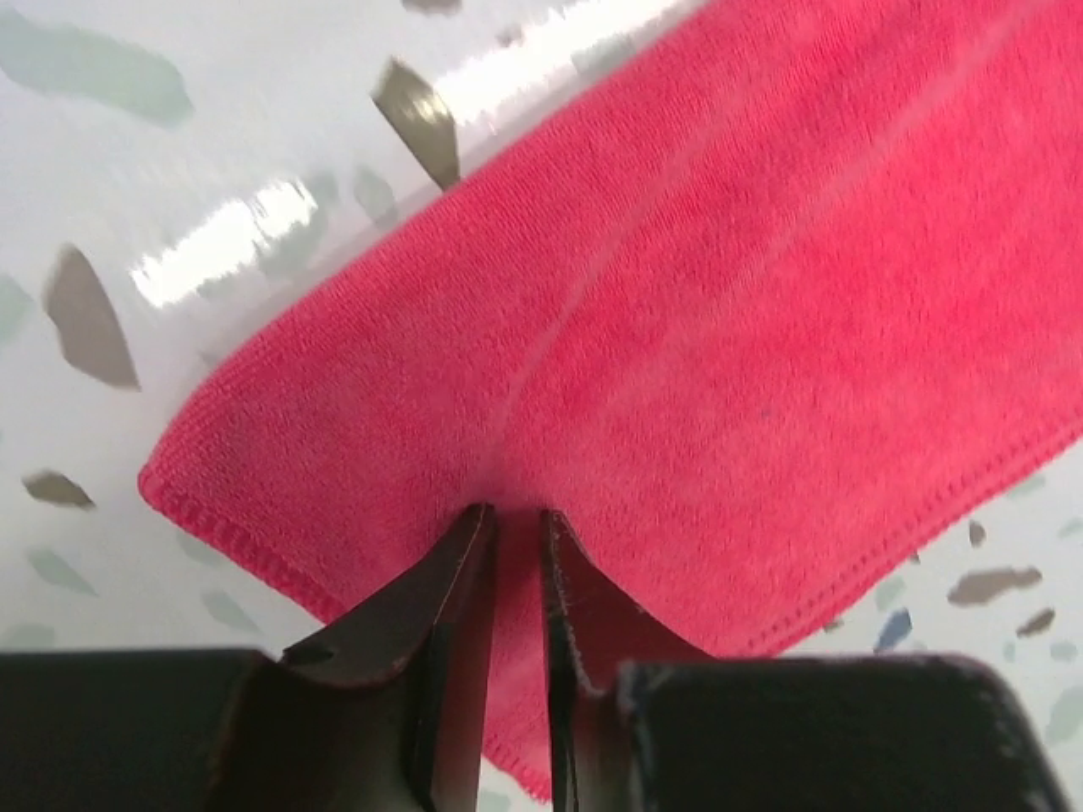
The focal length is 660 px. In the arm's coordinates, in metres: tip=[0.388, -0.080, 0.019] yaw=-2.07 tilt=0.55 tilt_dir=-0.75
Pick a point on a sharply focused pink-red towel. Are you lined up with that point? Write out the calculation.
Sharply focused pink-red towel: at (750, 320)
Spot straight below the gripper: (514, 513)
Gap right in the image ≈ 0.054 m
Gap up in the image ≈ 0.043 m
Image right, in the arm's axes = (cos(yaw), sin(yaw)) = (cos(-2.07), sin(-2.07)) = (-0.479, -0.878)
Image up, in the arm's axes = (-sin(yaw), cos(yaw)) = (0.878, -0.479)
Move = gap right · image right + gap up · image up = 0.054 · (-0.479, -0.878) + 0.043 · (0.878, -0.479) = (0.012, -0.068) m
Goal = tip + move = (0.388, -0.080) + (0.012, -0.068) = (0.400, -0.148) m
Length of the move = √(0.012² + (-0.068)²) = 0.069 m
Lined up (within 0.02 m)? 0.069 ≥ 0.02, so no
